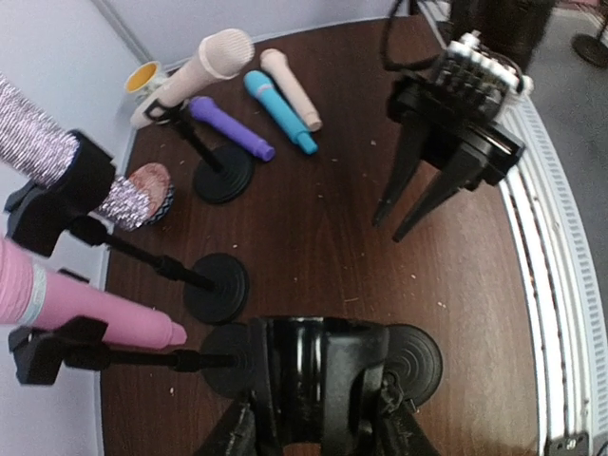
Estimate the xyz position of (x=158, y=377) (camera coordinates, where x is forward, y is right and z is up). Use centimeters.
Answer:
(43.8, -24.7, -22.3)

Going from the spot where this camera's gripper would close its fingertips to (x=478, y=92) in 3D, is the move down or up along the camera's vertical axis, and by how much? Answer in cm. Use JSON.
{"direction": "up", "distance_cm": 11.4}

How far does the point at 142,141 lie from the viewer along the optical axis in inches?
24.90

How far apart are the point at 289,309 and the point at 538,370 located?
0.355 meters

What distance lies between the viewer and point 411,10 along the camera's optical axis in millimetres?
639

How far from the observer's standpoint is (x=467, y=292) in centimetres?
38.7

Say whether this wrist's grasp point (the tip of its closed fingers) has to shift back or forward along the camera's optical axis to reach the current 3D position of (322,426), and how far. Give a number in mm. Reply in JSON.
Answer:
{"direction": "back", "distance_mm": 18}

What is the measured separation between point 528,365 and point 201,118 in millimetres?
682

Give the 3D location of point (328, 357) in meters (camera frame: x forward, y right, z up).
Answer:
(0.073, 0.004, -0.029)

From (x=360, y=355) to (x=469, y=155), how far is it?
15.6cm

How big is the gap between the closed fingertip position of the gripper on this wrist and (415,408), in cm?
32.4

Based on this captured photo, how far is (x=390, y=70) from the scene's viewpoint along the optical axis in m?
0.541

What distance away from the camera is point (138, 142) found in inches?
24.98

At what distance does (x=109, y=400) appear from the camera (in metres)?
0.442

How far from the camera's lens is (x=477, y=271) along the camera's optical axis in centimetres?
39.2

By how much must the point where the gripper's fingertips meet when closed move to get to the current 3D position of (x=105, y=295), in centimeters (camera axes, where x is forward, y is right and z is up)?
(7.6, -13.0, 1.7)

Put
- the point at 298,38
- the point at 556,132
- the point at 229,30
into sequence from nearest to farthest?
the point at 229,30 < the point at 556,132 < the point at 298,38

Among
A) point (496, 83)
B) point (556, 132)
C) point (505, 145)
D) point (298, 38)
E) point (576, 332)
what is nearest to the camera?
point (496, 83)

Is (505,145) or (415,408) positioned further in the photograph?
(415,408)

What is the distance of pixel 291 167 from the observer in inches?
20.13

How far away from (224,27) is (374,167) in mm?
570

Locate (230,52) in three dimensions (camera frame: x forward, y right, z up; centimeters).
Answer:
(25.5, -7.6, 17.0)

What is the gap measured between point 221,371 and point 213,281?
130 mm

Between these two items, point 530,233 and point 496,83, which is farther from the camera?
point 530,233

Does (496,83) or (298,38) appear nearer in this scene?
(496,83)

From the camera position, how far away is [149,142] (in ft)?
2.042

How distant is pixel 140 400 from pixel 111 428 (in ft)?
0.335
